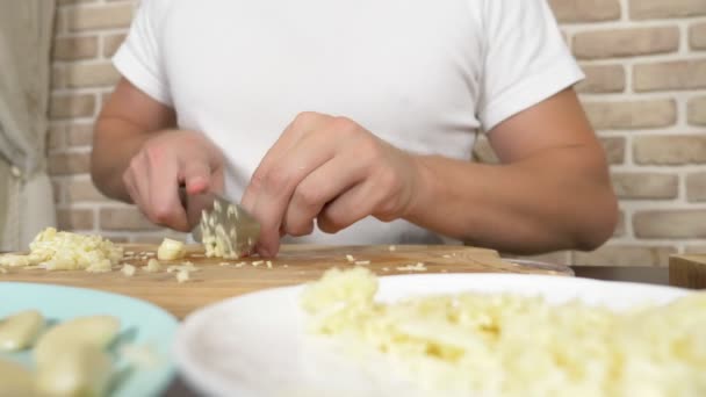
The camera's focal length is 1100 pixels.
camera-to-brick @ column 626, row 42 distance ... 208 centimetres
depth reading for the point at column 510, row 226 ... 166 centimetres
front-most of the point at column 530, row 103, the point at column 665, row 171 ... The point at column 530, row 103
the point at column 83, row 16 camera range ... 251 centimetres
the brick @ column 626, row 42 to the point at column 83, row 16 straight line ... 121 centimetres
